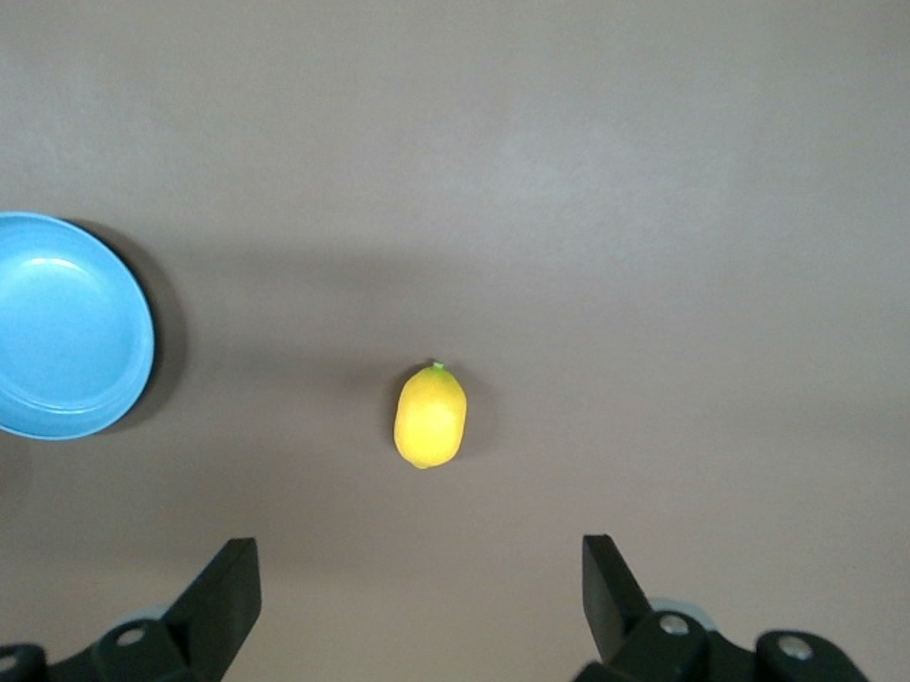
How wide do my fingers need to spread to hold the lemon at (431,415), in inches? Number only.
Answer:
2.2
